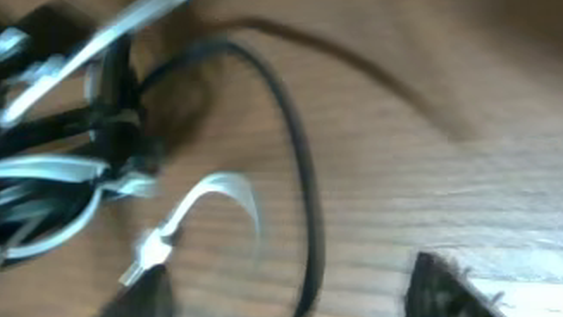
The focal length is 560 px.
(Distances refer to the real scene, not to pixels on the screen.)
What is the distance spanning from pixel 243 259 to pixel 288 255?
0.072 feet

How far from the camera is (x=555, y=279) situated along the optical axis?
157mm

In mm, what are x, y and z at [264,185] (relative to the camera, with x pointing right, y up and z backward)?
(-7, -10, -212)

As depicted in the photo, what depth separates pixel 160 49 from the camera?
23.5 cm

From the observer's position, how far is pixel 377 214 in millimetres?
186

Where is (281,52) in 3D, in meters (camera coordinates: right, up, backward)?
(0.000, 0.038, -0.199)

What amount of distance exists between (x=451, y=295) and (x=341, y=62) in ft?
0.385

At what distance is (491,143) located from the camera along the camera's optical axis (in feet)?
0.529

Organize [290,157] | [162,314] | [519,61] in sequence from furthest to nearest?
[290,157]
[519,61]
[162,314]

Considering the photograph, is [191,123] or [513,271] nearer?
[513,271]

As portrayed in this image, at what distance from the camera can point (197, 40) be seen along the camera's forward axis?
222 mm

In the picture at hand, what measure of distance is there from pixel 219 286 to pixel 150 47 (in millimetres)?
105

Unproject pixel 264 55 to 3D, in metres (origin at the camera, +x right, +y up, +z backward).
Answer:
(-0.006, 0.038, -0.204)

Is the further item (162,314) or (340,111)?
(340,111)

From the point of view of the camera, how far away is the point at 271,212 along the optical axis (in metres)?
0.212

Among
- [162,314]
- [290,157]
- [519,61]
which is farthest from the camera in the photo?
[290,157]

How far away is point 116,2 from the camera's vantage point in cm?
24.7

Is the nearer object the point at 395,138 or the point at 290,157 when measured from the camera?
the point at 395,138

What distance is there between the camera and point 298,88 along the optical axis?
197mm

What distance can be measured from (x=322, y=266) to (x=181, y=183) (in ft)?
0.238

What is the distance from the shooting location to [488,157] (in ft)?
0.534

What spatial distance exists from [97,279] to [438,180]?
18.5 cm

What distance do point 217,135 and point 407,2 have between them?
0.091 meters
